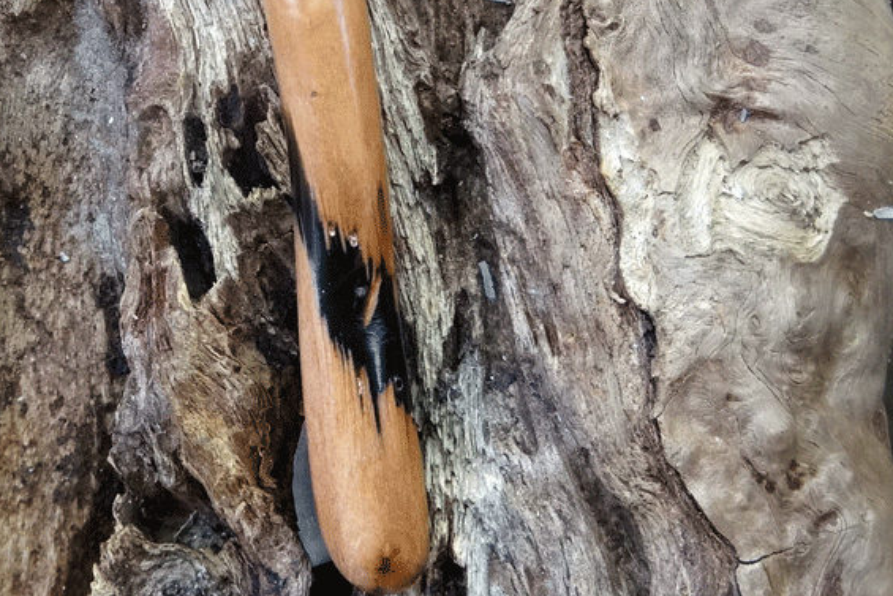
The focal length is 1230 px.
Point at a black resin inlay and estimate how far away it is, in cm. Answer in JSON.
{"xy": [351, 294], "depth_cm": 9.7}
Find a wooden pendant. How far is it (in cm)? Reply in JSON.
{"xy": [334, 165], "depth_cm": 9.7}
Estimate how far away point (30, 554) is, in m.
0.104
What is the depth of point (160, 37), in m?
0.110
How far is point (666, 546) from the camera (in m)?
0.091
